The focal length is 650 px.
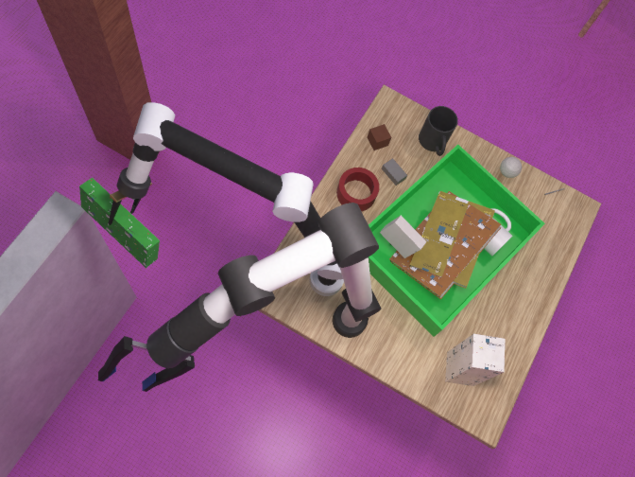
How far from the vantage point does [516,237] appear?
1680 millimetres

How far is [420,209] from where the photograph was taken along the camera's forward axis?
1681 millimetres

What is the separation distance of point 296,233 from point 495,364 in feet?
1.900

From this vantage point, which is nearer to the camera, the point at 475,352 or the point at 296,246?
the point at 296,246

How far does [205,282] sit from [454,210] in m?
1.221

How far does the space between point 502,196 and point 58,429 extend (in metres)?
1.694

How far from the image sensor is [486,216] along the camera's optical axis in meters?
1.576

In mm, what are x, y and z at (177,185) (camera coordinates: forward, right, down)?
(2646, -571, -214)

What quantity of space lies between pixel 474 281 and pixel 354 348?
355 mm

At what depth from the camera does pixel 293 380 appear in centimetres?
240.9

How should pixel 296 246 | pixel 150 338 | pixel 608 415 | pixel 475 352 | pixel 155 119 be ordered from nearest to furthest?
pixel 296 246 → pixel 150 338 → pixel 155 119 → pixel 475 352 → pixel 608 415

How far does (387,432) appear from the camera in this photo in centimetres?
237.6

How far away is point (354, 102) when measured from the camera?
2.877 meters

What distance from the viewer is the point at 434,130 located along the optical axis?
5.453ft

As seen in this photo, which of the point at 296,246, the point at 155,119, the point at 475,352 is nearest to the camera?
the point at 296,246

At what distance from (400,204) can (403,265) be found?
16.9 cm

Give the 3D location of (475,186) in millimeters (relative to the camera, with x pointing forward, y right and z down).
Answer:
(1722, 423, -138)

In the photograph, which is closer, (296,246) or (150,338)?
(296,246)

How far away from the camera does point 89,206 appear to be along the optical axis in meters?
1.441

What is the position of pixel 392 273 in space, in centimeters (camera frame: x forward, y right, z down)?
(160.9, 18.8, 8.6)

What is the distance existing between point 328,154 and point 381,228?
3.847 ft

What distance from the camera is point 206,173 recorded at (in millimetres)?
2679
